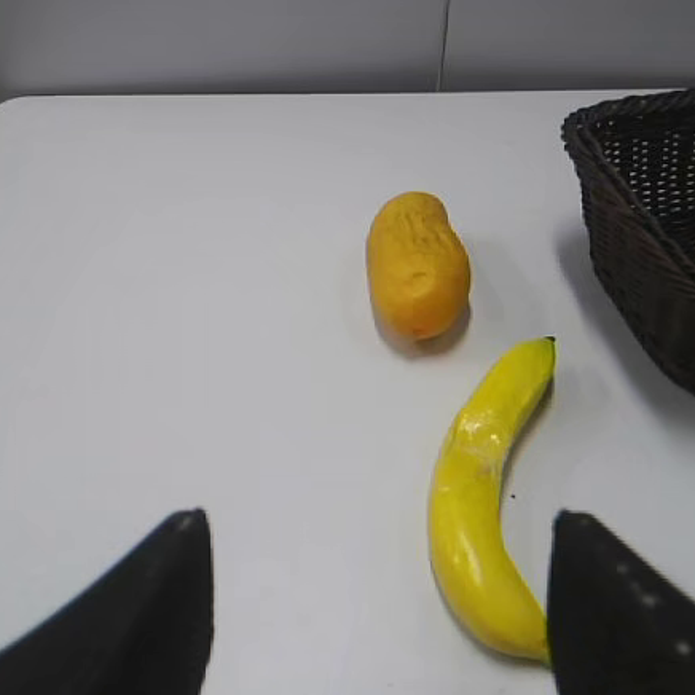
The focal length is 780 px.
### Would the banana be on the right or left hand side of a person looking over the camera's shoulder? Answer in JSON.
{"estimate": "right"}

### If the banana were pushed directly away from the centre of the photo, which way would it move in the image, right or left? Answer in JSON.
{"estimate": "right"}

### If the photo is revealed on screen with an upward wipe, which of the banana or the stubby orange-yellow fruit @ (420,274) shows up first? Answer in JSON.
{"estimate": "the banana"}

